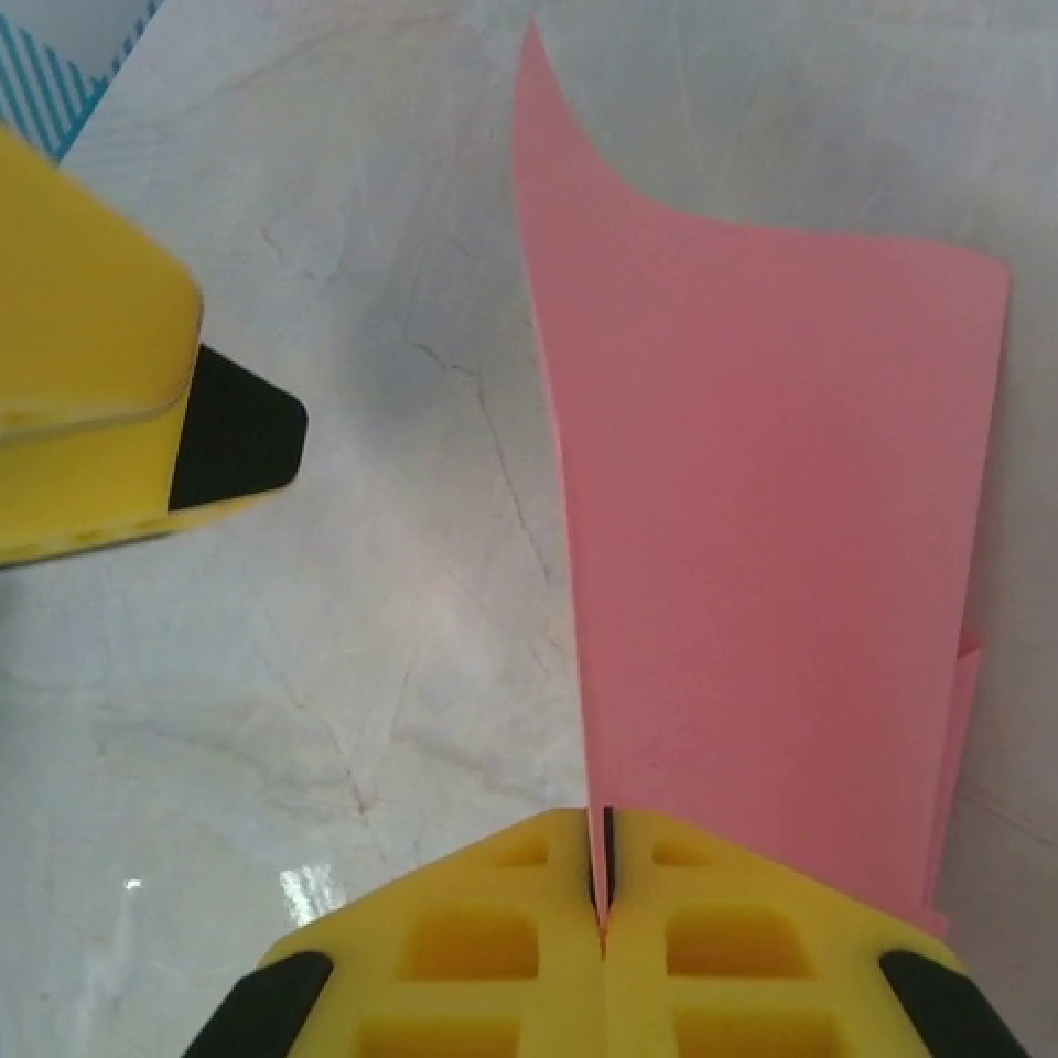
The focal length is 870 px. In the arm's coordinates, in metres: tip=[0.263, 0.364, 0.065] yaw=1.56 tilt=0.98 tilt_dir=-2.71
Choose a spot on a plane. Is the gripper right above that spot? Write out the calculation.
Plane: at (776, 508)
Where the gripper would land: (783, 865)
Error right in the picture ~ 0.004 m
Error up in the picture ~ 0.058 m
Picture right, in the arm's axes = (cos(yaw), sin(yaw)) = (cos(1.56), sin(1.56)) = (0.011, 1.000)
Picture up, in the arm's axes = (-sin(yaw), cos(yaw)) = (-1.000, 0.011)
Move = error right * picture right + error up * picture up = 0.004 * (0.011, 1.000) + 0.058 * (-1.000, 0.011) = (-0.058, 0.005) m
Goal = tip + move = (0.263, 0.364) + (-0.058, 0.005) = (0.205, 0.369) m
Distance to move = sqrt((-0.058)**2 + 0.005**2) = 0.058 m
Lined up (within 0.02 m)? 0.058 >= 0.02, so no
